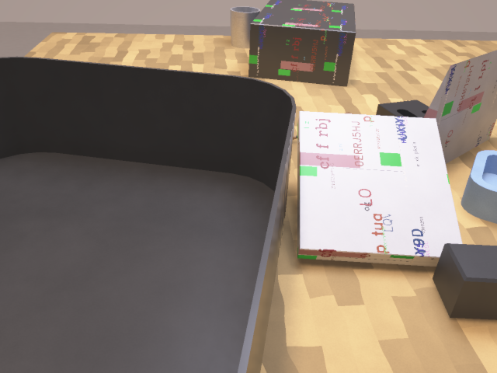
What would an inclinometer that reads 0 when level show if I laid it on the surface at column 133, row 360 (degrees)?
Around 0°.
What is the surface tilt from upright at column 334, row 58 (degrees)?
Around 0°.
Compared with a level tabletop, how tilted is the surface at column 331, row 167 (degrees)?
Around 25°.
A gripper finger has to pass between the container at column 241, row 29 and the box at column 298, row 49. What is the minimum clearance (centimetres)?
Around 1.2 cm.
